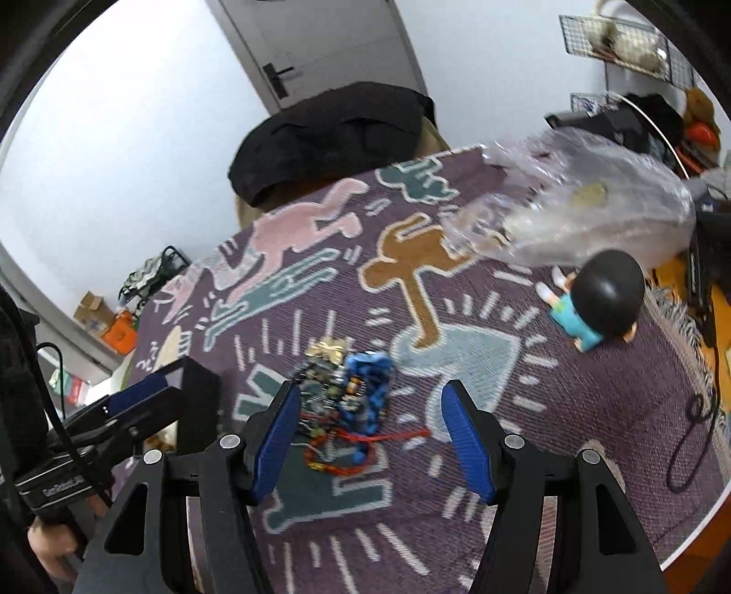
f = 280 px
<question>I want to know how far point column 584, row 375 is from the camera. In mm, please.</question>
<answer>Estimated at 175 millimeters.</answer>
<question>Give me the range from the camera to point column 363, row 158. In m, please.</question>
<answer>It's about 0.513 meters away.</answer>
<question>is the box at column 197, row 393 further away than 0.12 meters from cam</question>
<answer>yes</answer>
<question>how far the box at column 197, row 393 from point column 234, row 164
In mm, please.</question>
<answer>It's about 558 millimeters.</answer>
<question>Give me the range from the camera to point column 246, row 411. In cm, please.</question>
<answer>26.8 centimeters.</answer>
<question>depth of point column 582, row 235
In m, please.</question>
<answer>Roughly 0.173 meters.</answer>
